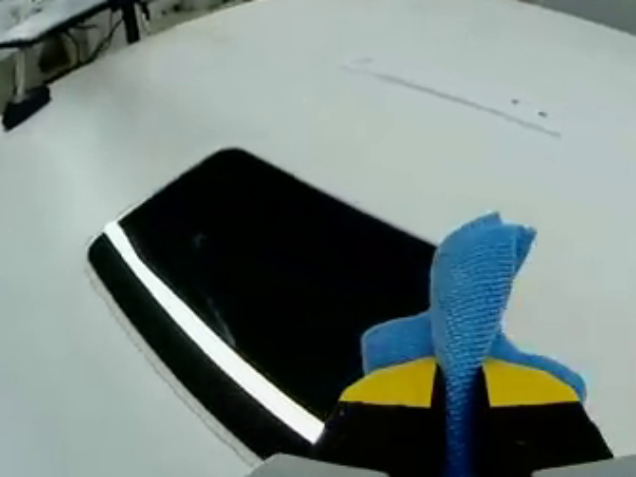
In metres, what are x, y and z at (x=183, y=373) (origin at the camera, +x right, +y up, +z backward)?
(-0.075, -0.071, -0.196)

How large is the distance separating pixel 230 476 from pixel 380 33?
0.59 meters

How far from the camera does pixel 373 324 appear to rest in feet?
0.67

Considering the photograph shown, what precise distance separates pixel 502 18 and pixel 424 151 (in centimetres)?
51.6

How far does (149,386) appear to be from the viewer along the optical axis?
0.20m

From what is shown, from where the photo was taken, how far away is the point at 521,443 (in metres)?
0.06

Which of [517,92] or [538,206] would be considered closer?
[538,206]

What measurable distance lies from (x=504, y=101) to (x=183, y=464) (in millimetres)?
417

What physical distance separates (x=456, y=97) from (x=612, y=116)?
0.592 feet

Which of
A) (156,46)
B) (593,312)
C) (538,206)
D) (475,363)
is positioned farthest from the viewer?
(156,46)

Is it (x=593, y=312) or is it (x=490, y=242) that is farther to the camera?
(x=593, y=312)

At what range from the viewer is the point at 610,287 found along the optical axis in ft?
0.64

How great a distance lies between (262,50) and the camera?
0.53 meters

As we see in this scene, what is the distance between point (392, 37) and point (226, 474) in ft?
1.89

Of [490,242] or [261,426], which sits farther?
[261,426]

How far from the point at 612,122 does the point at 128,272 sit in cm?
46.7

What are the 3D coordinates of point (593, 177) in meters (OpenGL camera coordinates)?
(0.223, 0.046, -0.268)

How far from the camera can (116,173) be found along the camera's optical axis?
13.47 inches

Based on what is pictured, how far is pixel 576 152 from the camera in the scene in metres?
0.29

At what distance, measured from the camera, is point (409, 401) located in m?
0.08

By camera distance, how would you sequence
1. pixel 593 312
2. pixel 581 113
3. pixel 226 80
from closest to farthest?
pixel 593 312
pixel 581 113
pixel 226 80

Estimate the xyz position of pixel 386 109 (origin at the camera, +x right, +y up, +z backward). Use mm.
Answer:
(64, 125, -371)

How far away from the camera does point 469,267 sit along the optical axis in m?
0.12
